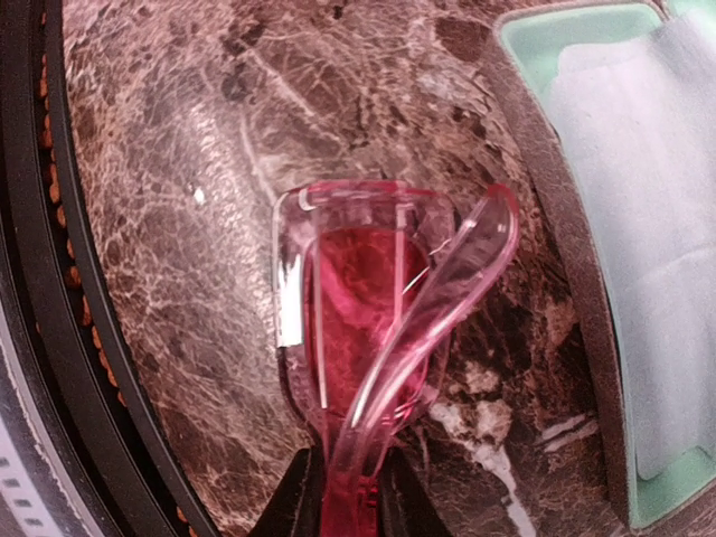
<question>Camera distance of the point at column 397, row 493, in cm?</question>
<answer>6.8 cm</answer>
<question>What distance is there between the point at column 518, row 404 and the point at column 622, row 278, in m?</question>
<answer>0.047 m</answer>
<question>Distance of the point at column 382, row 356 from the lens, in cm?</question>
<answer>9.6 cm</answer>
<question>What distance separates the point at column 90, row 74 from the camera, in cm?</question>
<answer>10.3 cm</answer>
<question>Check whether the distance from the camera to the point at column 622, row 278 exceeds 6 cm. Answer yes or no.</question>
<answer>Yes</answer>
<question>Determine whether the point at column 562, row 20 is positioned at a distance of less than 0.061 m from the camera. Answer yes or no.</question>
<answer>No</answer>
